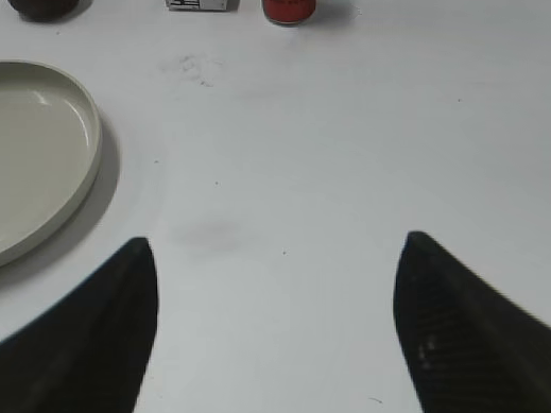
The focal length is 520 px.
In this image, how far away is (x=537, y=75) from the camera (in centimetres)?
45.9

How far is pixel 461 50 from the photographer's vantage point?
0.482 m

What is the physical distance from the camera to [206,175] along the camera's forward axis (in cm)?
41.9

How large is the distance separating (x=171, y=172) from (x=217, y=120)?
64 millimetres

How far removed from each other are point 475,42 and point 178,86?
0.283 meters

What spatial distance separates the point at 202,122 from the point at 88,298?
0.370 m

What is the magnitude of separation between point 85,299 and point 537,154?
40.4 centimetres

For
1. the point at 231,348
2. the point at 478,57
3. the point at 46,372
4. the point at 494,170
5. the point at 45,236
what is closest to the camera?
the point at 46,372

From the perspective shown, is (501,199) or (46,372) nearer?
(46,372)

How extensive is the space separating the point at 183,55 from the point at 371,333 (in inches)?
12.40

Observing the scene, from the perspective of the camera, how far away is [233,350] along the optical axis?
342mm

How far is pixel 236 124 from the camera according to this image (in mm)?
447

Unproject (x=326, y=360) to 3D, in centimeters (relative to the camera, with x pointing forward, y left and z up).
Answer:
(33.5, -3.2, -9.6)

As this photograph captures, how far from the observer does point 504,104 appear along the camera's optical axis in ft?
1.451

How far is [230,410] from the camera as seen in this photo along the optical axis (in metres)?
0.323

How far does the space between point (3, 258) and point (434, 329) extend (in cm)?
33.7

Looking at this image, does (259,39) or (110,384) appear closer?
(110,384)

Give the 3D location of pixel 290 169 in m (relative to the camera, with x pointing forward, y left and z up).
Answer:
(0.417, -0.012, 0.030)

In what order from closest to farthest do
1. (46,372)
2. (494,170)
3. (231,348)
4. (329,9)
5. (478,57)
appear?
(46,372) < (231,348) < (494,170) < (478,57) < (329,9)

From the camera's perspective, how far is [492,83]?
45.7 cm

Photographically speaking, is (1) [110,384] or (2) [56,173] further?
(2) [56,173]

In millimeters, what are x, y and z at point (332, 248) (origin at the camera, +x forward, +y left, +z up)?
(377, -41, -30)

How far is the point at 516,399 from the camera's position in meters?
0.067
